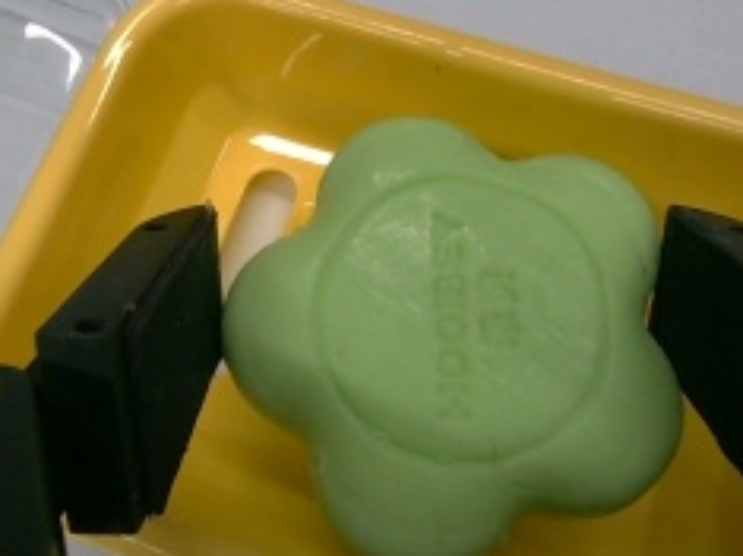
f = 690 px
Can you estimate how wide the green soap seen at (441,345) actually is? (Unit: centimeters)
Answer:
~5.6 centimeters
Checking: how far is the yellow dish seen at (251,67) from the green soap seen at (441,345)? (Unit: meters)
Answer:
~0.070 meters
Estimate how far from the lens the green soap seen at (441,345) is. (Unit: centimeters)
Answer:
~8.8 centimeters
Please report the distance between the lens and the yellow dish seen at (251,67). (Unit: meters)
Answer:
~0.130 meters
